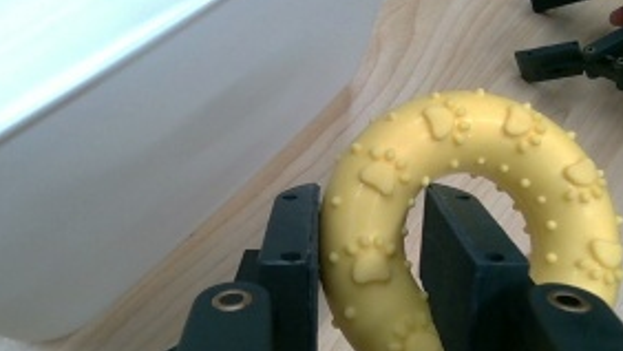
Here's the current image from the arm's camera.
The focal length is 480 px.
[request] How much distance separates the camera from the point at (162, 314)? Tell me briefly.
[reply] The depth of the point at (162, 314) is 22.9 centimeters.
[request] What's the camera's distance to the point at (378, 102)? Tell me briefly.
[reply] The point at (378, 102) is at a depth of 30.5 centimeters.
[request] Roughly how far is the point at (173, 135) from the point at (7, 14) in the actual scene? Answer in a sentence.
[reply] Measured point to point, the point at (173, 135) and the point at (7, 14) are 18.6 centimeters apart.
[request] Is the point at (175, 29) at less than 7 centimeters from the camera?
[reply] nope
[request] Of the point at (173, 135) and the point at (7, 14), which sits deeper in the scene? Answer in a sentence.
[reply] Comparing how far the point at (173, 135) and the point at (7, 14) are from the camera, the farther is the point at (7, 14).
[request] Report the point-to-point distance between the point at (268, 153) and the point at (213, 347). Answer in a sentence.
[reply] Between the point at (268, 153) and the point at (213, 347), the distance is 19.9 centimeters.
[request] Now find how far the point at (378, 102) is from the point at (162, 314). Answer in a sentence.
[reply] The actual distance between the point at (162, 314) and the point at (378, 102) is close to 17.8 centimeters.
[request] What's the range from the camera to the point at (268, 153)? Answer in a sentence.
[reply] By my estimate, the point at (268, 153) is 25.6 centimeters from the camera.
